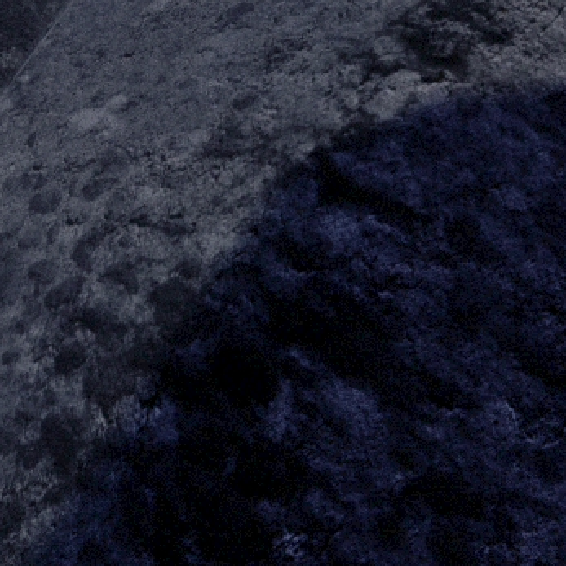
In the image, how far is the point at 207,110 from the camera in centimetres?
214

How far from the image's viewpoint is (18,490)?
1.87 meters

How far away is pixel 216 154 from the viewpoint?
200cm

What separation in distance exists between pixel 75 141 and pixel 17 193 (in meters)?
0.39

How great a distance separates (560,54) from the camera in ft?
5.10

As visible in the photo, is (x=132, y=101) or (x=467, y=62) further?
(x=132, y=101)

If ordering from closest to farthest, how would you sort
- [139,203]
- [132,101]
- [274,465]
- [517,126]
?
[274,465]
[517,126]
[139,203]
[132,101]

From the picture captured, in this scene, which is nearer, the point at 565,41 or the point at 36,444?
the point at 565,41

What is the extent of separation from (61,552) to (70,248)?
1107mm

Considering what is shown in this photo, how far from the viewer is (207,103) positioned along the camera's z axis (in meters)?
2.16

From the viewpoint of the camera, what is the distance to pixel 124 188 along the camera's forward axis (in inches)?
88.1

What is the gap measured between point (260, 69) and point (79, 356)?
1262 mm

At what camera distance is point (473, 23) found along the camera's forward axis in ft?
5.07

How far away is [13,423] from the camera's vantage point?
6.63 feet

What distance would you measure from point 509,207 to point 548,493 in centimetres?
82

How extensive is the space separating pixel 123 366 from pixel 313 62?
49.5 inches

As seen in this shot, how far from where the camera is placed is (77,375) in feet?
6.35

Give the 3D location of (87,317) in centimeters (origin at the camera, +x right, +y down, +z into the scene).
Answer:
(-69, 11, 203)

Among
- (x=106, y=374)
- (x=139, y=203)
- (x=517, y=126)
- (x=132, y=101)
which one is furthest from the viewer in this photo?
(x=132, y=101)

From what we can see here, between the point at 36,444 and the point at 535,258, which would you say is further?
the point at 36,444

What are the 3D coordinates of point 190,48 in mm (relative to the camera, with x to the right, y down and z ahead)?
(-422, -1103, 2417)

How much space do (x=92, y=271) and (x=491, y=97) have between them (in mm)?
1591

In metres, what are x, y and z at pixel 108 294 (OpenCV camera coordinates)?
(-0.61, 0.03, 2.02)
